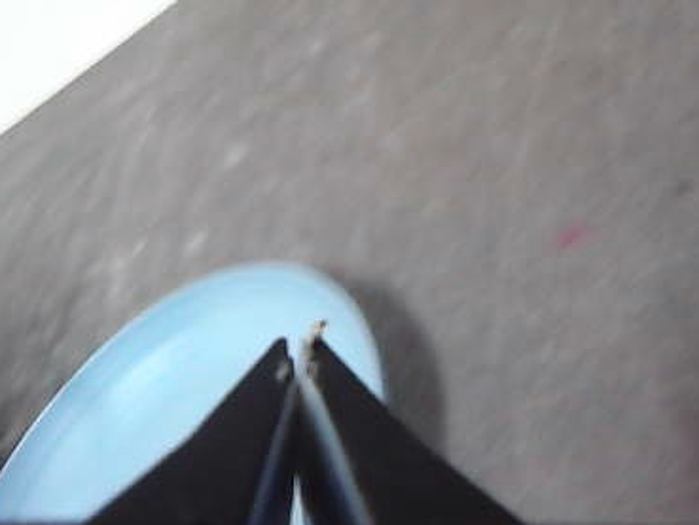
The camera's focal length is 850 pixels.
**Where along the depth axis is the spot at pixel (148, 163), counting from the camera in cm? Number only.**
54.8

**Where along the depth axis is the spot at pixel (451, 385), counting from the camera in cm? Number only.**
28.2

**Where along the depth axis is the spot at pixel (512, 503), counting from the camera in cm? Number only.**
24.5

**Where along the depth axis is the spot at pixel (463, 438), counting from the camera in cm? Number only.**
26.7

**Where along the depth axis is the spot at pixel (559, 408), counting from the camera in cm? Number only.**
25.3

**Where along the depth axis is the spot at pixel (8, 95), counting from the camera in cm? Number only.**
82.0

**does the spot at pixel (279, 196) sit further than 30cm away from the lens**
yes

